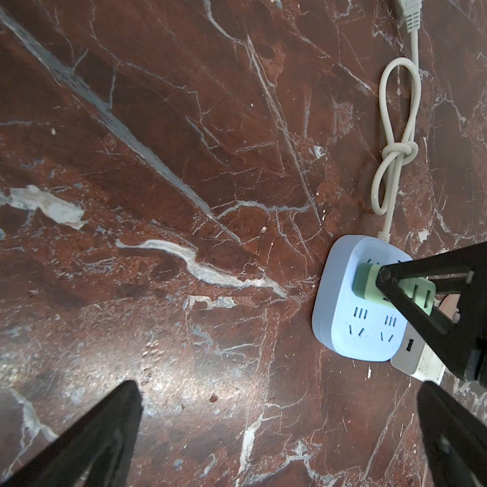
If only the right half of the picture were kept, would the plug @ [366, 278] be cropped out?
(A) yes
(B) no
B
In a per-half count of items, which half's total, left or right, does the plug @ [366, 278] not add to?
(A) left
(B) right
A
